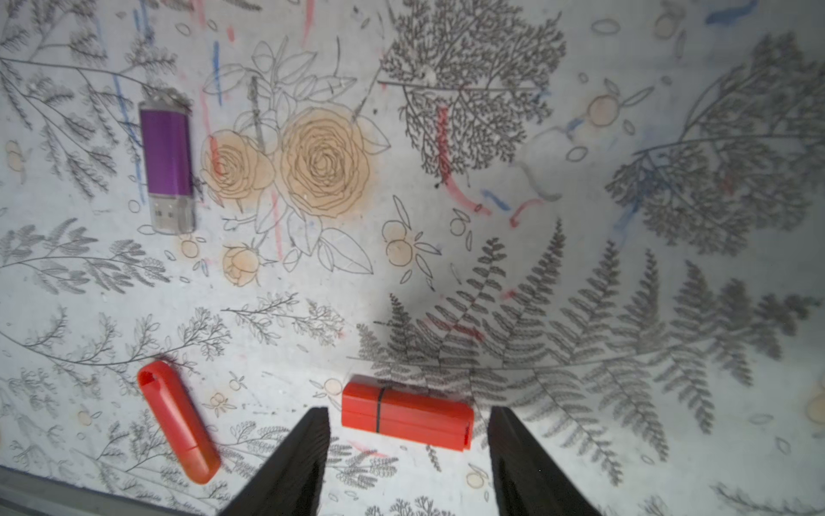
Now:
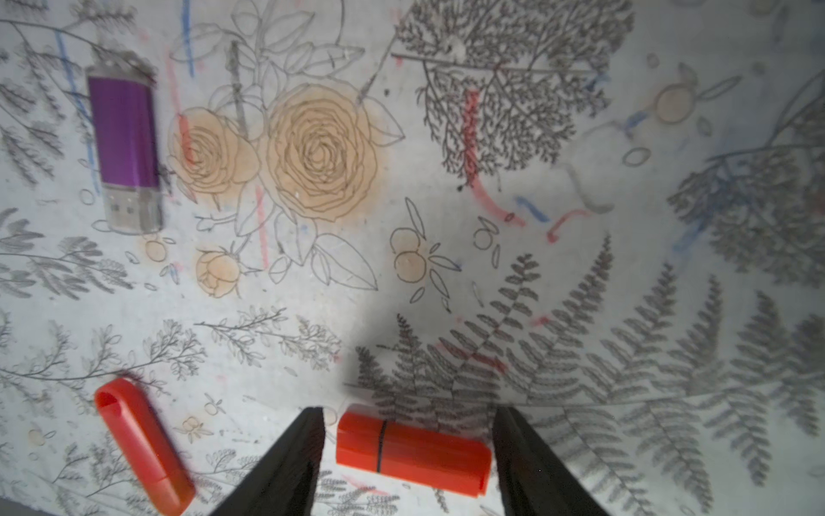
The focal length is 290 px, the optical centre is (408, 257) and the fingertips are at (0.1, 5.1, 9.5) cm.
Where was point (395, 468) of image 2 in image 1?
[393, 429]
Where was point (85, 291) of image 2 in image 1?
[130, 285]
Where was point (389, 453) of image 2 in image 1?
[387, 418]
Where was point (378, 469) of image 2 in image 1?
[378, 431]
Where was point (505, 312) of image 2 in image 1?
[479, 288]
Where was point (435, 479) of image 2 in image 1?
[427, 437]
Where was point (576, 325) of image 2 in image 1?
[539, 296]
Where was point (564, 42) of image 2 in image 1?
[513, 66]
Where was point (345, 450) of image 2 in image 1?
[349, 414]
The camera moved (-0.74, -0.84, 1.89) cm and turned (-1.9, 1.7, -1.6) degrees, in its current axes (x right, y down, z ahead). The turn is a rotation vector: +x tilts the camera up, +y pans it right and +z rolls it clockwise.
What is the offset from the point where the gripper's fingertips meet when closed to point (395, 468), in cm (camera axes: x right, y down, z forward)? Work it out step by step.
Match in image 1: (393, 429)
Lens distortion: small
Without the rotation = (393, 429) rotated by (1.9, -1.7, 1.6) degrees = (380, 416)
Shift in y = 416 - 468 = -52 px
Pixels from centre = 416 - 257 = 159 px
Depth = (focal length × move down - pixels from centre × move ahead) / shift = (290 × (-0.84) - 159 × 1.89) / (-52) = (-243.6 - 300.51) / (-52) = -544.11 / (-52) = 10.5 cm
Right of the camera ≈ -0.4 cm
Down from the camera ≈ 7.1 cm
Offset = (right, down, depth) - fingertips = (-0.4, 7.1, 10.5) - (0.1, 5.1, 9.5) = (-0.5, 2.0, 1.0) cm
Between the fingers? no
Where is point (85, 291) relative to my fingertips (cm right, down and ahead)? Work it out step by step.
Match in image 1: (130, 285)
Lens distortion: small
Without the rotation = (130, 285) rotated by (1.9, -1.7, 1.6) degrees = (113, 268)
Shift in x = 113 - 85 = 28 px
Pixels from centre = 113 - 408 = -295 px
Depth = (focal length × move right - pixels from centre × move ahead) / shift = (290 × (-0.74) - (-295) × 1.89) / 28 = (-214.6 - (-557.55)) / 28 = 342.95 / 28 = 12.2 cm
Right of the camera = (x - centre x) × depth / focal length = (85 - 408) × 12.2 / 290 = -13.6 cm
Down from the camera = (y - centre y) × depth / focal length = (291 - 257) × 12.2 / 290 = 1.4 cm
Offset = (right, down, depth) - fingertips = (-13.6, 1.4, 12.2) - (0.1, 5.1, 9.5) = (-13.7, -3.7, 2.7) cm
Between the fingers? no
